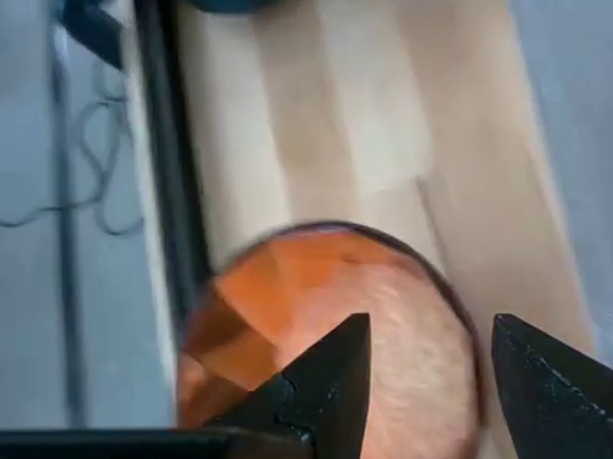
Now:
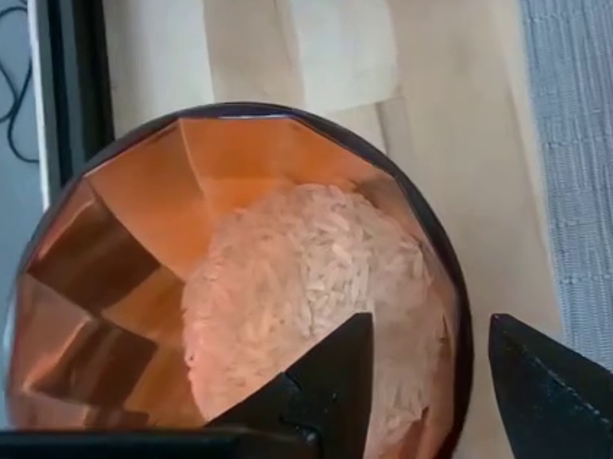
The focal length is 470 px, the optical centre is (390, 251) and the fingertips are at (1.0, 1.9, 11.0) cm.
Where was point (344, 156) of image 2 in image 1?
[385, 250]
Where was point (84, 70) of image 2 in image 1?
[184, 184]
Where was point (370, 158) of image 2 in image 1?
[403, 250]
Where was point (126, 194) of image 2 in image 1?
[236, 289]
